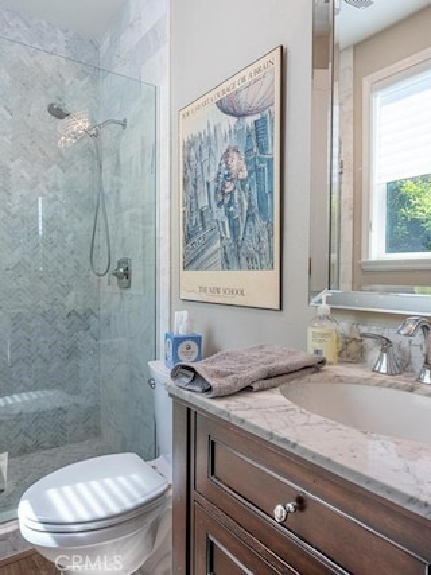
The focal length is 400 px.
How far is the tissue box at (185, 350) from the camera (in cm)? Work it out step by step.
Endpoints: (164, 349), (202, 349)
Actual size ≈ 14.4 cm
Size in pixels = 202 - 164 = 38 px
Distance = focal length · actual size / size in pixels = 400 · 14.4 / 38 = 151.6 cm
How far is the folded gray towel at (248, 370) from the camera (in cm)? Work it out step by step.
Endpoints: (173, 384), (323, 356)
Actual size ≈ 33.7 cm
Size in pixels = √((323 - 173)² + (384 - 356)²) = 153 px
Distance = focal length · actual size / size in pixels = 400 · 33.7 / 153 = 88.1 cm
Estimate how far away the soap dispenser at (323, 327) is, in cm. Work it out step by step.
Endpoints: (326, 291), (326, 362)
Actual size ≈ 18.6 cm
Size in pixels = 362 - 291 = 71 px
Distance = focal length · actual size / size in pixels = 400 · 18.6 / 71 = 104.8 cm
